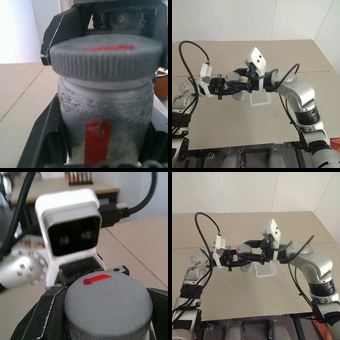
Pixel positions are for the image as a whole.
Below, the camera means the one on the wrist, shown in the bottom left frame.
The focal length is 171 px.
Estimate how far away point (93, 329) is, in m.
0.076
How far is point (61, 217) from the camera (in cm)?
11.5
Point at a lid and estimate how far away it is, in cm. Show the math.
Pixel: (107, 304)
Edges: (65, 303), (151, 315)
Apparent span = sqrt((151 - 65)^2 + (315 - 303)^2) = 87 px
True span ≈ 4.4 cm
Depth = focal length * true span / apparent span = 171 * 4.4 / 87 = 8.6 cm
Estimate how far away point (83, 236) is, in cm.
13.6
